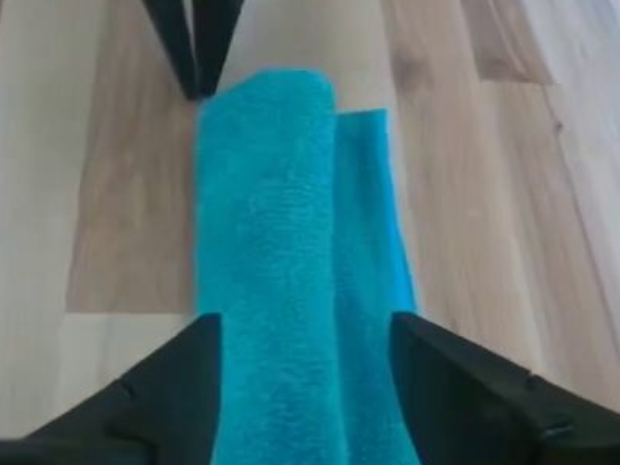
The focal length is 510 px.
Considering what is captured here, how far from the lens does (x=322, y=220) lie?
17.0 cm

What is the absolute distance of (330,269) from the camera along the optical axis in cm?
16.7

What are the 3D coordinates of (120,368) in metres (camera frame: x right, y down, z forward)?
(-0.066, 0.047, 0.169)

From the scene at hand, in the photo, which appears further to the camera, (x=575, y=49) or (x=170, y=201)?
(x=575, y=49)

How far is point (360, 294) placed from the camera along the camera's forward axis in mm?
184

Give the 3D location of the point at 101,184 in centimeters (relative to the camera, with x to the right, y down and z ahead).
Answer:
(-8.3, -1.9, 19.6)

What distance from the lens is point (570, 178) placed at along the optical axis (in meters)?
0.244

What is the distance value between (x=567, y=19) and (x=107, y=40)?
0.239m

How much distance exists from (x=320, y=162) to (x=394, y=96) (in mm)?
84

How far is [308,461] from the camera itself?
0.136 m

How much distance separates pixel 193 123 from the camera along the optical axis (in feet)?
0.707

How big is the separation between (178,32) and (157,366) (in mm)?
156

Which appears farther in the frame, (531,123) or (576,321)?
(531,123)

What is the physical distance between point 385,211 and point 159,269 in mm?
89

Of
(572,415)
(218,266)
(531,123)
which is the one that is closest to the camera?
(572,415)

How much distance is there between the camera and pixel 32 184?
0.621ft

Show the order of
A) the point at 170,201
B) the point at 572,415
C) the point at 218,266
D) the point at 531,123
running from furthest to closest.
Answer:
1. the point at 531,123
2. the point at 170,201
3. the point at 218,266
4. the point at 572,415

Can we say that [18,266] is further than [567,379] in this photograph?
No

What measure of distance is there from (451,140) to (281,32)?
95mm

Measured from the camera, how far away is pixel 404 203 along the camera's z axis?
221mm

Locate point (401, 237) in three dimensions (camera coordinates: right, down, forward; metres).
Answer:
(0.035, 0.002, 0.206)

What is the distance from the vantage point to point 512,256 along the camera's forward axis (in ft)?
0.723

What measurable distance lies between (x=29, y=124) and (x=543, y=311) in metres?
0.222
